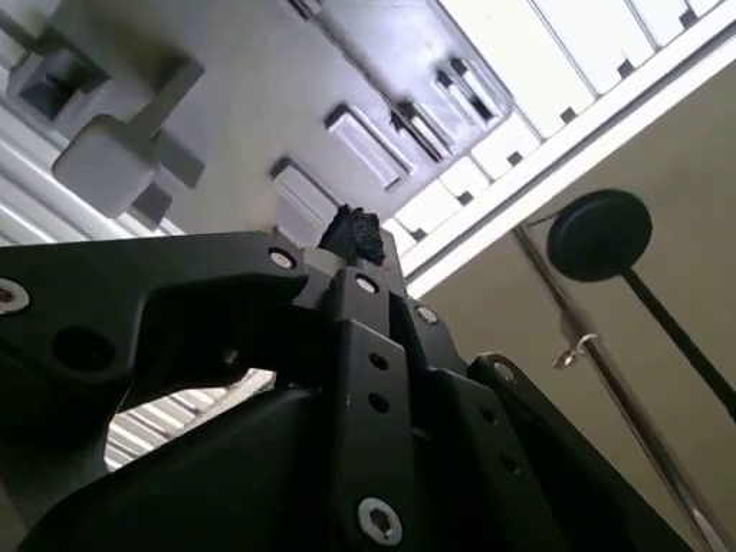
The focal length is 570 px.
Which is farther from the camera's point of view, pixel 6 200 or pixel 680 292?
pixel 680 292

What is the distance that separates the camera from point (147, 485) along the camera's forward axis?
0.06m

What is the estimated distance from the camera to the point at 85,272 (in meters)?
0.08

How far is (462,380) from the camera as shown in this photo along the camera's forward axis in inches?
3.88

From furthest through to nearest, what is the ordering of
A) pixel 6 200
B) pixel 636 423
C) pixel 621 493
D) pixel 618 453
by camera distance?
pixel 618 453, pixel 636 423, pixel 6 200, pixel 621 493

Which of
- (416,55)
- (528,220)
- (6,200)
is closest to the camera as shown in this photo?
(416,55)

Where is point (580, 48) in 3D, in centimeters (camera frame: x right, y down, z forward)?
(12.2, -13.2, 32.9)

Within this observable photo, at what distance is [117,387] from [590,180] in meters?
1.28

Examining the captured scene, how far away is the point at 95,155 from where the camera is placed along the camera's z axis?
0.641ft

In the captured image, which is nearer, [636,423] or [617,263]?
[636,423]

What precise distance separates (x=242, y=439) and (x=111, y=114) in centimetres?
30.4

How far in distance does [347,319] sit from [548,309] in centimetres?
140.1

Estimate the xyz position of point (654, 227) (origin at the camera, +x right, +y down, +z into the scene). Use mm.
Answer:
(652, -111, 1315)

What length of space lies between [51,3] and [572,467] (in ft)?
1.10

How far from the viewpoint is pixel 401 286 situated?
13.3 centimetres

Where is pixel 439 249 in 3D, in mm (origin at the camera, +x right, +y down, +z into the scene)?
(49, -19, 401)

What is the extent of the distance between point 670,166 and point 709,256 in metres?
0.29

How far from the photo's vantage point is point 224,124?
32.9 centimetres

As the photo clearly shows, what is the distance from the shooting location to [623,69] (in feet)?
1.11

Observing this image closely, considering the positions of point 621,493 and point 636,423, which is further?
point 636,423

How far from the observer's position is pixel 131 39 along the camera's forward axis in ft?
0.99

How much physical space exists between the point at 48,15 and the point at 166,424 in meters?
0.32

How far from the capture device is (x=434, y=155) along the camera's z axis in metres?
0.35
